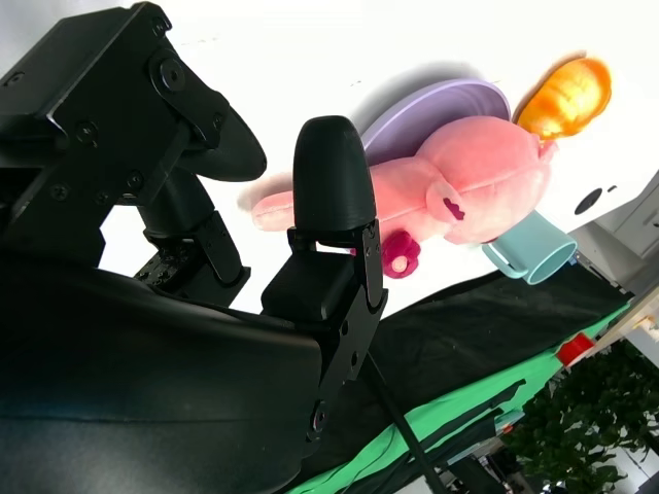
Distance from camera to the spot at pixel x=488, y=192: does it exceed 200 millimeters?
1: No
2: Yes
2
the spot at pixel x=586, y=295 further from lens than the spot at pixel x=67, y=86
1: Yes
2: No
1
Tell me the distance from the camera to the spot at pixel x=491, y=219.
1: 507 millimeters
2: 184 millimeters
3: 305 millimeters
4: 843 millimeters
3
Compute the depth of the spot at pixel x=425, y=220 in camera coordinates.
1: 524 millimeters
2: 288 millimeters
2
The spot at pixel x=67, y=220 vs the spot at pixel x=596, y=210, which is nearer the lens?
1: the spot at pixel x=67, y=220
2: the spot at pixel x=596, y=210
1
